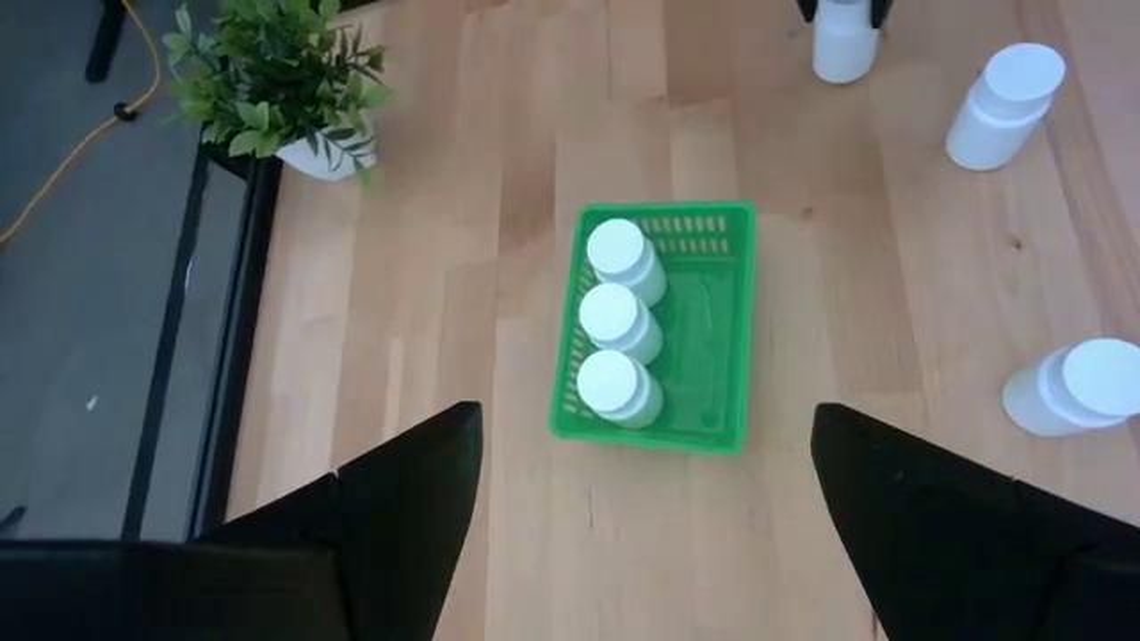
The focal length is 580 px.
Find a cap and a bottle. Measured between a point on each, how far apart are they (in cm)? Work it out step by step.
Cap: at (608, 374), depth ≈ 33.1 cm
Bottle: at (1007, 104), depth ≈ 30.9 cm
Gap in the image plane ≈ 26.2 cm
Depth gap = 33.1 - 30.9 = 2.2 cm
Distance = √(gap in the image plane² + depth gap²) = √(26.2² + 2.2²) = 26.3 cm
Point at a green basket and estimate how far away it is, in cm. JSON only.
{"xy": [702, 232], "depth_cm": 37.6}
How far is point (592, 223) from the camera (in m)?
0.39
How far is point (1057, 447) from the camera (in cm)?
31.3
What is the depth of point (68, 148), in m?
2.47
